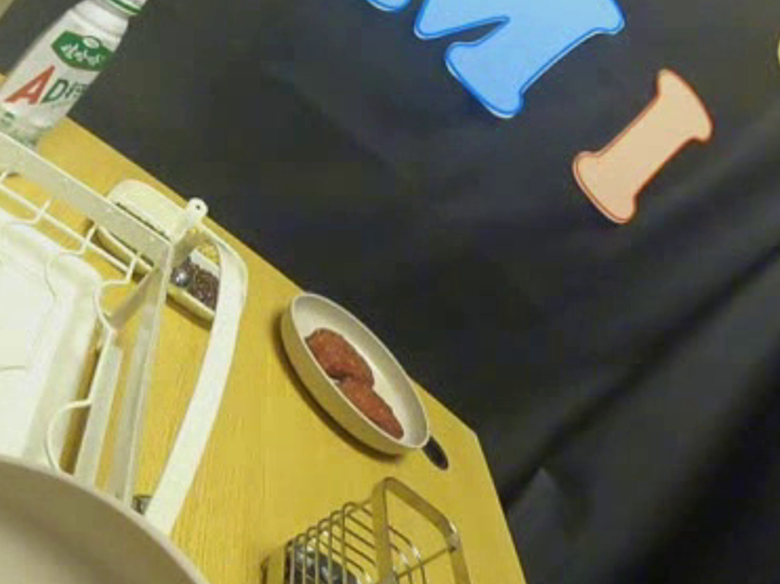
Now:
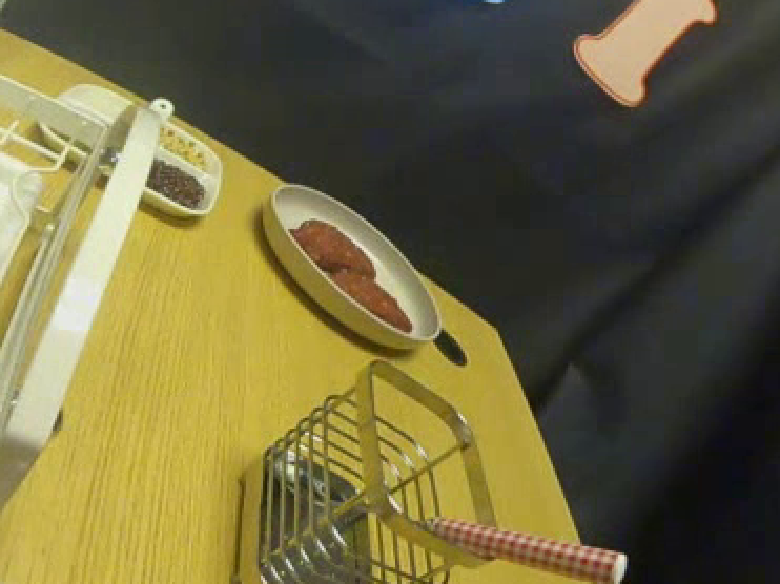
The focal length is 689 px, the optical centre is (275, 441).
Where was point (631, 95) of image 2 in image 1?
[621, 212]
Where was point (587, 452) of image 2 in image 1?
[550, 550]
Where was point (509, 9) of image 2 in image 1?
[518, 124]
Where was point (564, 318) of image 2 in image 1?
[538, 425]
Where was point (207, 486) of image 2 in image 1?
[235, 568]
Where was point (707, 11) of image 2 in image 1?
[703, 128]
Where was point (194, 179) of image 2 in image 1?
[216, 279]
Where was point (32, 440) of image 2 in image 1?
[153, 533]
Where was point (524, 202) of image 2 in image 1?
[511, 311]
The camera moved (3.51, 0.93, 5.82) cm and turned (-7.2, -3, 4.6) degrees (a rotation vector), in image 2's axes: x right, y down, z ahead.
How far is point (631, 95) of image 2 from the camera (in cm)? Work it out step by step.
In image 1: (621, 212)
Lens distortion: too large to triangulate
Estimated depth ≈ 77.9 cm
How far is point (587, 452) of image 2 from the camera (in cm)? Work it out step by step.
In image 1: (550, 550)
Lens distortion: too large to triangulate
Estimated depth ≈ 105.5 cm
